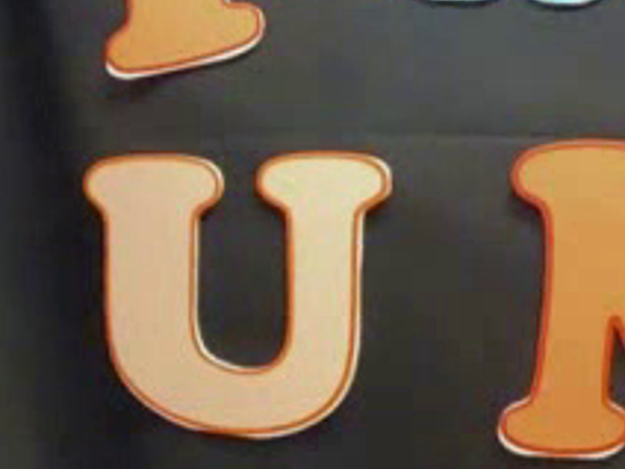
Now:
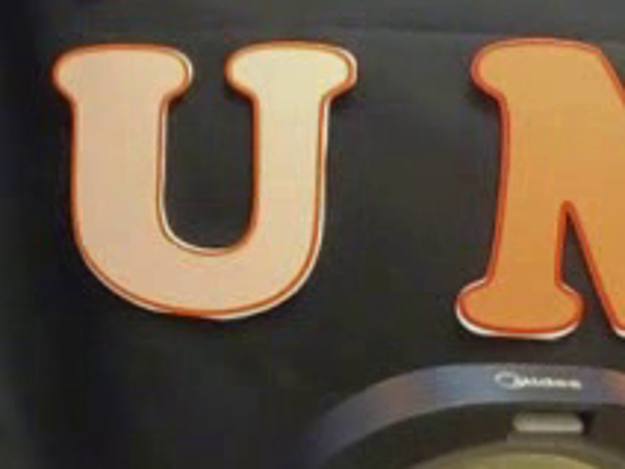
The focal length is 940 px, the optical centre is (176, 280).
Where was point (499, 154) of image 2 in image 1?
[542, 266]
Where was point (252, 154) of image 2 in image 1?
[286, 269]
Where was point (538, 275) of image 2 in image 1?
[584, 393]
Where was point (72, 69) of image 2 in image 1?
[102, 180]
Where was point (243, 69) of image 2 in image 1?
[275, 180]
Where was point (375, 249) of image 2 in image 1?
[414, 366]
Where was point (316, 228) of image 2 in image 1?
[353, 345]
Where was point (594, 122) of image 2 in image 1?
out of view
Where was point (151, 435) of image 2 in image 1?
out of view
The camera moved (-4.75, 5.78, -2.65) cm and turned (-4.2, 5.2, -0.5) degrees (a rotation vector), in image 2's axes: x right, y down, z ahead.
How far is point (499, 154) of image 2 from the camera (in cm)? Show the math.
In image 1: (542, 266)
Lens distortion: too large to triangulate
Depth ≈ 79.7 cm
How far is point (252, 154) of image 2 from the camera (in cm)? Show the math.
In image 1: (286, 269)
Lens distortion: too large to triangulate
Depth ≈ 85.5 cm
